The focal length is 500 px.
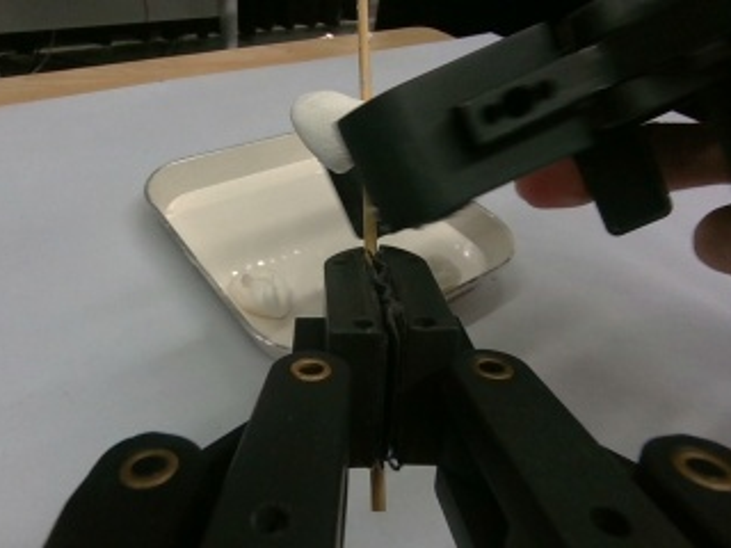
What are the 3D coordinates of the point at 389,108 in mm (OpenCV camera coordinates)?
(4, -29, 87)

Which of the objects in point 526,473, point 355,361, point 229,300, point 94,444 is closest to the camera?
point 526,473

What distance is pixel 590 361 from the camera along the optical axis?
23.0 centimetres

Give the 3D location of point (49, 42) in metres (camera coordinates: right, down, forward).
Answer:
(-1.107, -0.812, 1.636)

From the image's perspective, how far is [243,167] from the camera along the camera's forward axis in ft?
0.941

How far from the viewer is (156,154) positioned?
29.7cm

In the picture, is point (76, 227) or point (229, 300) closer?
point (229, 300)

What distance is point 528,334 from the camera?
236 mm

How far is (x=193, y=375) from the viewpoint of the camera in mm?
188

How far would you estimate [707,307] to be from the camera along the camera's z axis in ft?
0.898

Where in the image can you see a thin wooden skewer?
(364, 69)

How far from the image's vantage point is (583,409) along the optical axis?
0.687 ft

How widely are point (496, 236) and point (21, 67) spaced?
1.912 m

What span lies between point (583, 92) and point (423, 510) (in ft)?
0.448

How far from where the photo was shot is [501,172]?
0.092m

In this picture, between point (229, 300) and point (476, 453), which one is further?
point (229, 300)

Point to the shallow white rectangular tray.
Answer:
(183, 224)

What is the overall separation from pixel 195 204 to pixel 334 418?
0.739 ft

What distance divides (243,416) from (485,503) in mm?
127
